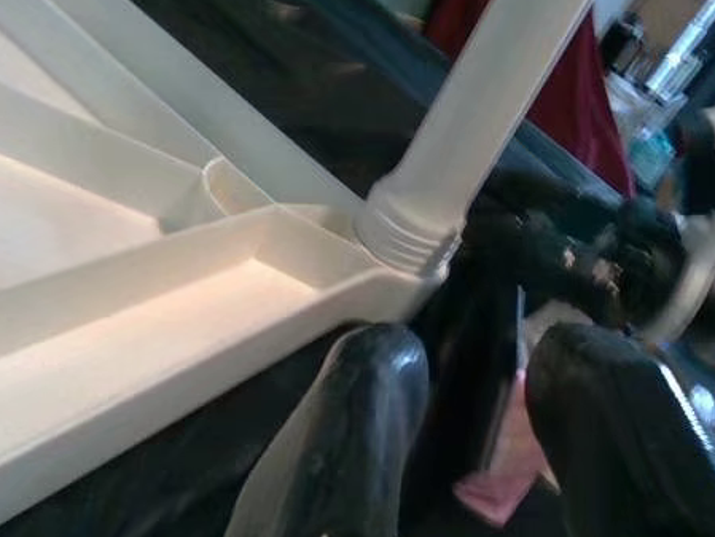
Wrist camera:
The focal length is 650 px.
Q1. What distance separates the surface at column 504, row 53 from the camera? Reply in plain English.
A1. About 29.9 centimeters.

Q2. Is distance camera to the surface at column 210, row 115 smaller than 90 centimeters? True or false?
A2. true

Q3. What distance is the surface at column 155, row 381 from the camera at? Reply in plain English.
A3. Roughly 20.8 centimeters.

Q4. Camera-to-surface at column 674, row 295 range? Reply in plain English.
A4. Depth: 31.4 centimeters.

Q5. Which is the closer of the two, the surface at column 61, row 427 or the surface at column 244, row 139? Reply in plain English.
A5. It looks like the surface at column 61, row 427 is nearer.

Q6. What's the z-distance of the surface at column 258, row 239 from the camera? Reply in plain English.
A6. 29.6 centimeters.

